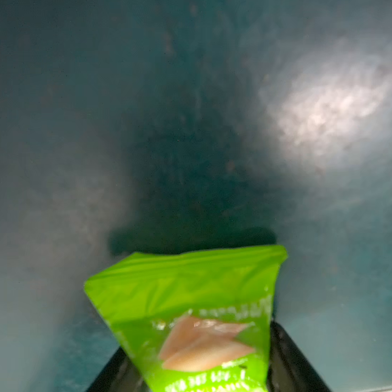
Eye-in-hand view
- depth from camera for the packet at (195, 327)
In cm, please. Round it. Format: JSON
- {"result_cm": 6}
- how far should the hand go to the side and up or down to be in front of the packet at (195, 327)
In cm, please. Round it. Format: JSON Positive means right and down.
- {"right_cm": 0, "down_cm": -3}
